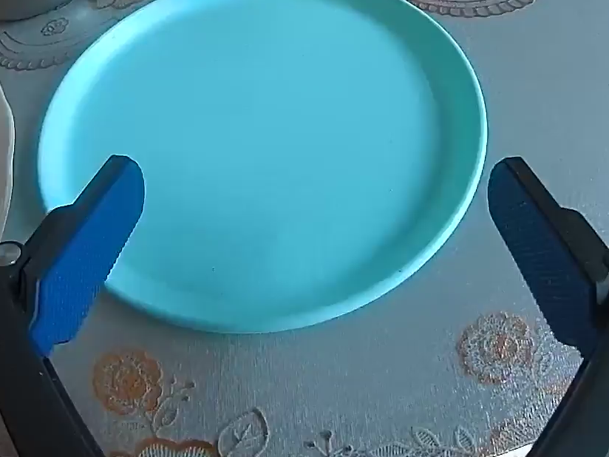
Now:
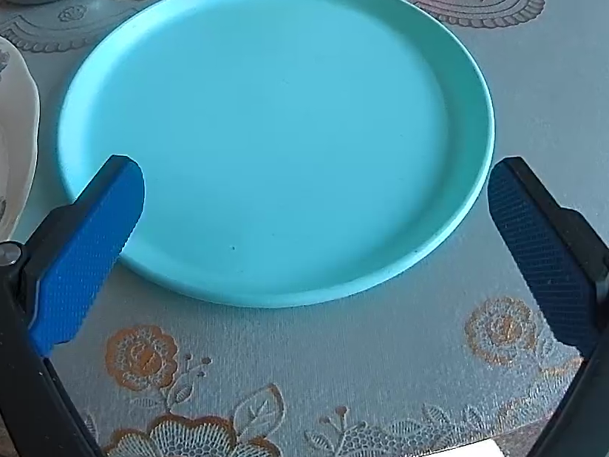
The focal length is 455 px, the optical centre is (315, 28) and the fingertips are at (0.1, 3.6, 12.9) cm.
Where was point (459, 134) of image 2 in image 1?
[451, 137]
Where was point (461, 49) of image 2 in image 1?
[451, 43]
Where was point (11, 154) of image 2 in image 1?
out of view
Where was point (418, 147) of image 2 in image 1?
[408, 152]
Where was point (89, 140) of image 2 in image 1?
[71, 159]
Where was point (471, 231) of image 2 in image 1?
[465, 239]
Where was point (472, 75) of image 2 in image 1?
[463, 71]
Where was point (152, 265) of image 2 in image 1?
[135, 292]
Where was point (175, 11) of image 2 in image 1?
[155, 19]
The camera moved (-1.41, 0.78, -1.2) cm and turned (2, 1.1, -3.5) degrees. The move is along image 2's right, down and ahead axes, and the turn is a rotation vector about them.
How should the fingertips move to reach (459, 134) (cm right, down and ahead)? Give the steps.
Same point in image 1: (451, 137)
Lens distortion: small
Corrected for the turn = (451, 137) rotated by (-2, -1.1, 3.5) degrees = (435, 161)
Parallax in y = 161 − 134 = 27 px
Pixels from centre = 161 − 28 = 133 px
Depth = (focal length × move down − pixels from centre × move ahead) / parallax = (455 × 0.78 − 133 × (-1.2)) / 27 = (354.9 − (-159.6)) / 27 = 514.5 / 27 = 19.1 cm
Right of the camera ≈ 6.4 cm
Down from the camera ≈ 4.7 cm
From the fingertips = (right, down, depth) − fingertips = (6.4, 4.7, 19.1) − (0.1, 3.6, 12.9) = (6.3, 1.1, 6.2) cm
If I closed now, would that point be between the fingertips? no
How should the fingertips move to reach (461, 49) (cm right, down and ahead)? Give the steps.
Same point in image 1: (451, 43)
Lens distortion: small
Corrected for the turn = (451, 43) rotated by (-2, -1.1, 3.5) degrees = (440, 67)
Parallax in x = 440 − 461 = -21 px
Pixels from centre = 440 − 315 = 125 px
Depth = (focal length × move right − pixels from centre × move ahead) / parallax = (455 × (-1.41) − 125 × (-1.2)) / (-21) = (-641.55 − (-150)) / (-21) = -491.55 / (-21) = 23.4 cm
Right of the camera ≈ 7.8 cm
Down from the camera ≈ 1.1 cm
From the fingertips = (right, down, depth) − fingertips = (7.8, 1.1, 23.4) − (0.1, 3.6, 12.9) = (7.7, -2.5, 10.5) cm
If I closed now, would that point be between the fingertips? no
